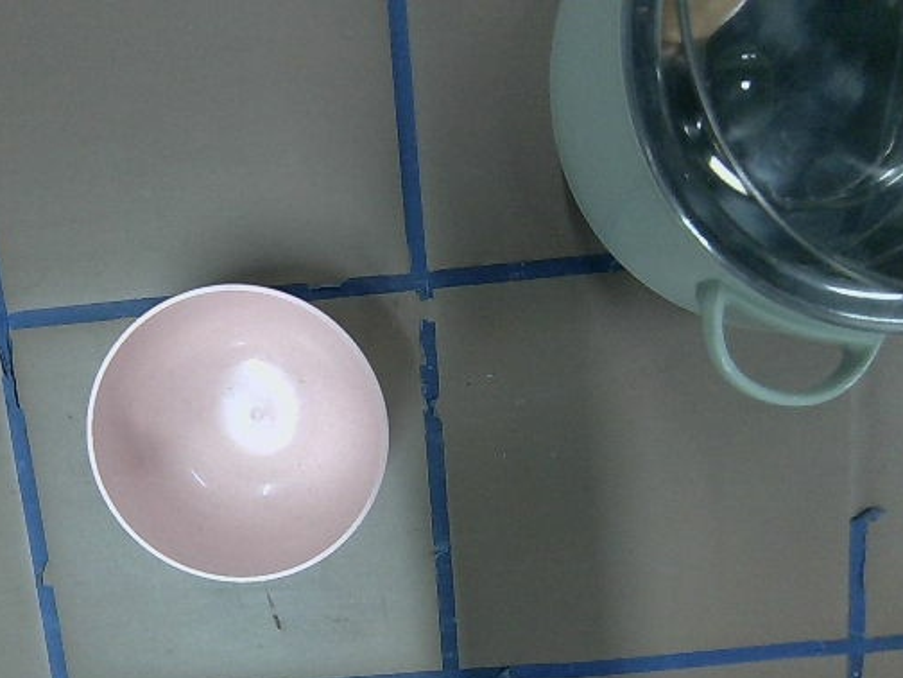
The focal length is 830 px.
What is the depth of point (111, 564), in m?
0.495
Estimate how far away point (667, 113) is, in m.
0.306
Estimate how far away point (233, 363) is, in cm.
46.2
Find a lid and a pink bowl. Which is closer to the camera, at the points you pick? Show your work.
Lid: pixel (771, 106), depth ≈ 39.2 cm
Pink bowl: pixel (237, 411), depth ≈ 46.6 cm
Depths: 39.2 < 46.6
Closer to the camera: lid
